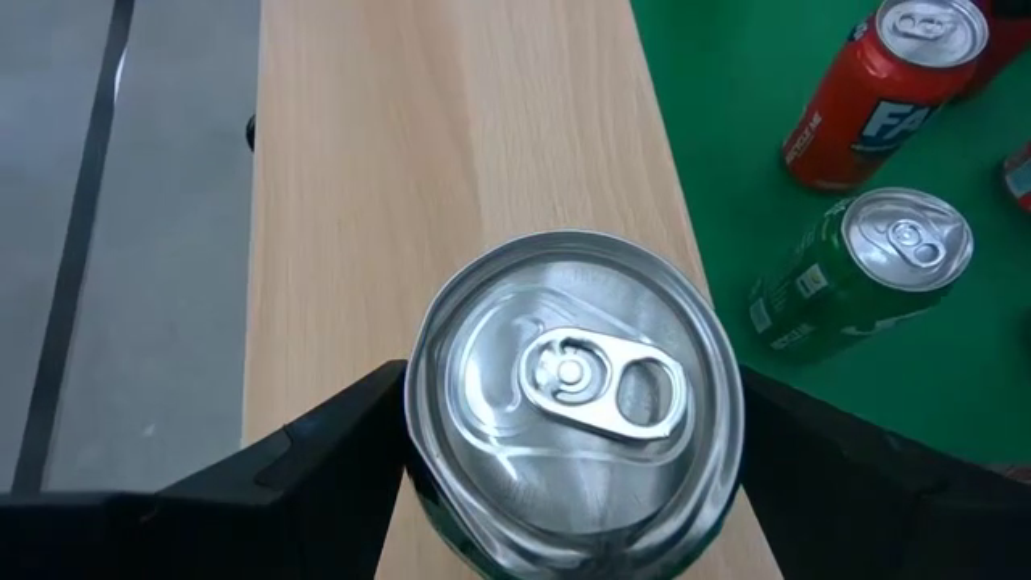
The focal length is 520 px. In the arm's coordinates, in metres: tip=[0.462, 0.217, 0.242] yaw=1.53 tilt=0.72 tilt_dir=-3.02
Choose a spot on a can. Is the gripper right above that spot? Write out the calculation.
Can: pixel (572, 387)
Where the gripper would land: (568, 385)
Gap right in the picture ≈ 0.002 m
Gap up in the picture ≈ -0.005 m
Picture right, in the arm's axes = (cos(yaw), sin(yaw)) = (cos(1.53), sin(1.53)) = (0.041, 0.999)
Picture up, in the arm's axes = (-sin(yaw), cos(yaw)) = (-0.999, 0.041)
Move = gap right × picture right + gap up × picture up = 0.002 × (0.041, 0.999) + (-0.005) × (-0.999, 0.041) = (0.005, 0.002) m
Goal = tip + move = (0.462, 0.217) + (0.005, 0.002) = (0.467, 0.219) m
Length of the move = √(0.005² + 0.002²) = 0.005 m
Lined up (within 0.02 m)? 0.005 < 0.02, so yes
